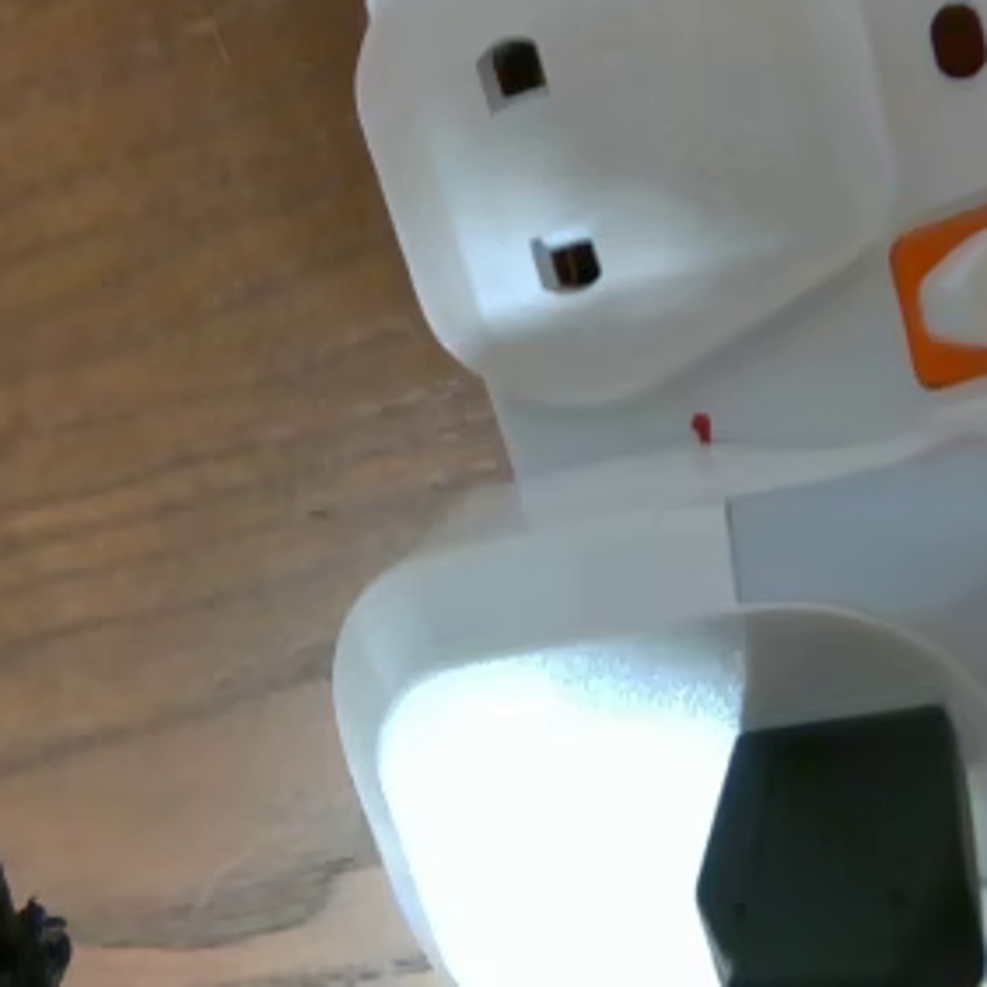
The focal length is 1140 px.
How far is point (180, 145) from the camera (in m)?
0.15
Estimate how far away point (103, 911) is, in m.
0.19
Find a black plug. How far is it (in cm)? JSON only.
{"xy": [834, 883], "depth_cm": 6.8}
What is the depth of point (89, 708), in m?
0.18
